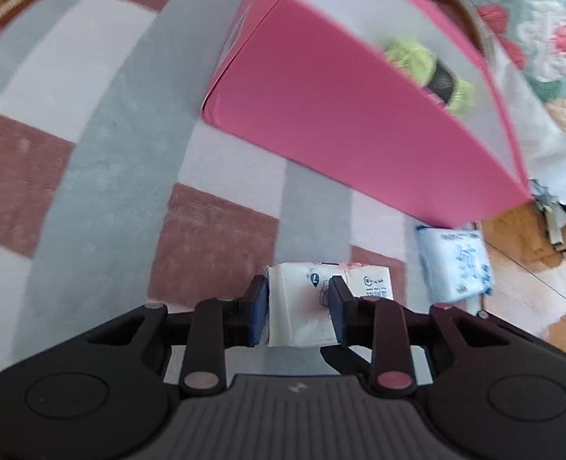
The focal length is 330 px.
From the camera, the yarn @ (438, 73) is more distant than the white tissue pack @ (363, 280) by 12.5 cm.
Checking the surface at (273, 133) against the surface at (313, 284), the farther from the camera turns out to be the surface at (273, 133).
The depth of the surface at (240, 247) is 19.5 cm.
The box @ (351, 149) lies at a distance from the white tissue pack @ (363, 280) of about 9.4 cm.
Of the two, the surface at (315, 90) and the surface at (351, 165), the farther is the surface at (351, 165).
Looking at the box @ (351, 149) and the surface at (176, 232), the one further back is the box @ (351, 149).
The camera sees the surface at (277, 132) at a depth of 20.7 cm.
